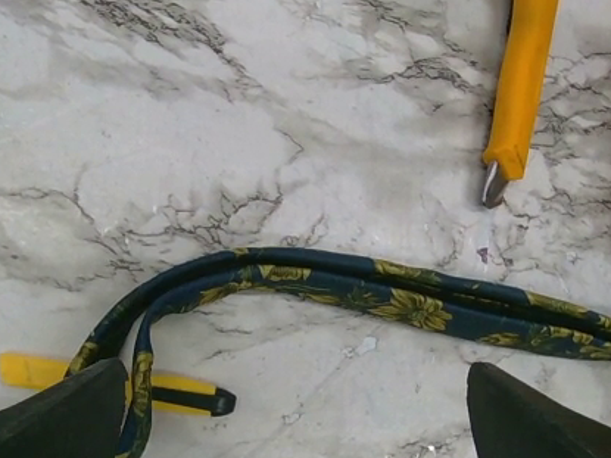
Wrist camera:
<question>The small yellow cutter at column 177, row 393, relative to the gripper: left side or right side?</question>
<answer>Left</answer>
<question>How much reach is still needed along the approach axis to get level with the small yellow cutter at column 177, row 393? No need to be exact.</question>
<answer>54 mm</answer>
